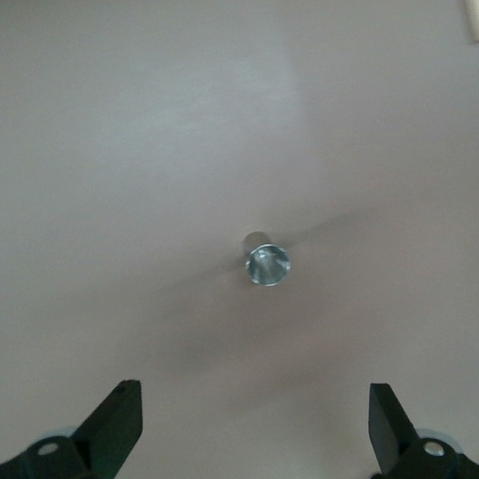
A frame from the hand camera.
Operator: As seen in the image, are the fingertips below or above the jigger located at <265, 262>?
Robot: below
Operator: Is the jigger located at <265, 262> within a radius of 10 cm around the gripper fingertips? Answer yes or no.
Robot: no
